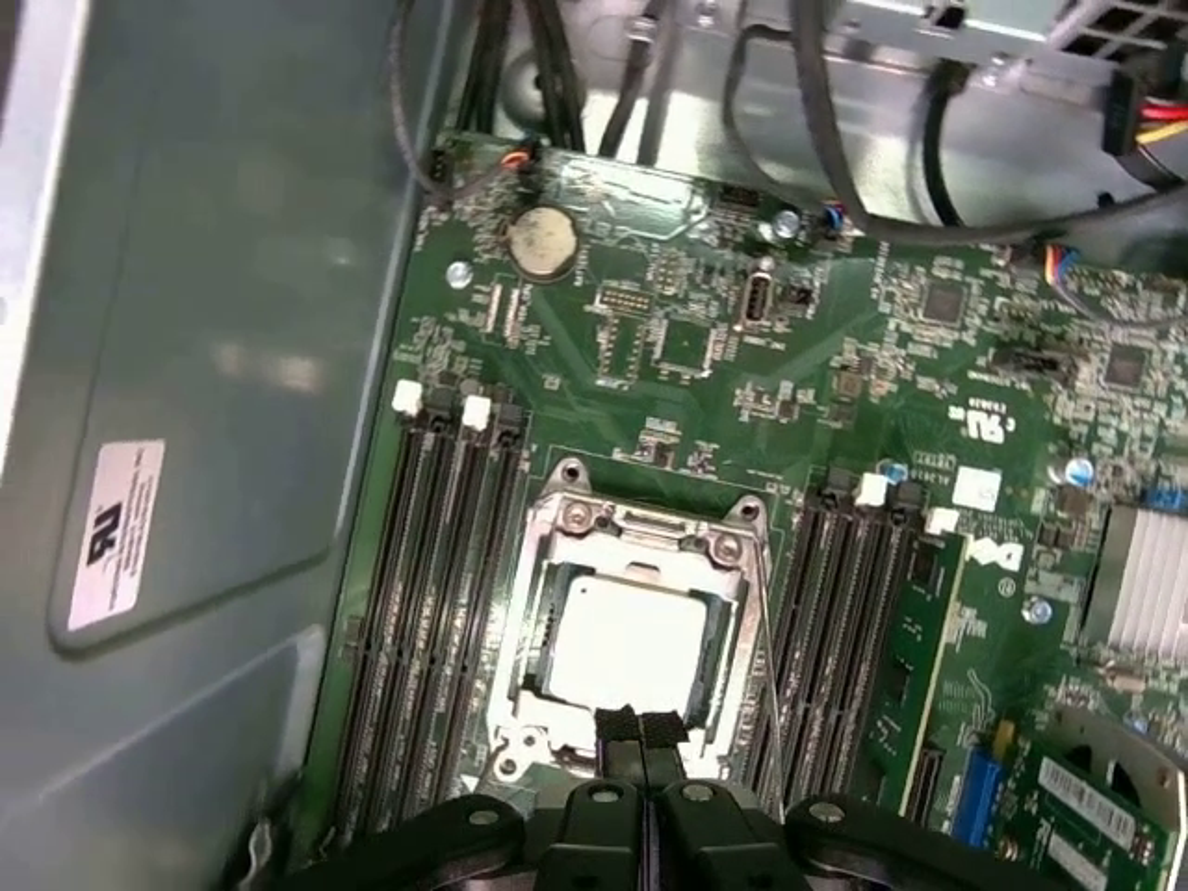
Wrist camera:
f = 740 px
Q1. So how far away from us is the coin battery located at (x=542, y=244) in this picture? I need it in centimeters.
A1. roughly 21.9 cm

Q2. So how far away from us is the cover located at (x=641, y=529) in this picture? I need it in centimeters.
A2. roughly 22.0 cm

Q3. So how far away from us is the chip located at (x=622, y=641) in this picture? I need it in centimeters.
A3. roughly 21.9 cm

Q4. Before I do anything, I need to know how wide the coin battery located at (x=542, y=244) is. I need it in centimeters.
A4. roughly 2.1 cm

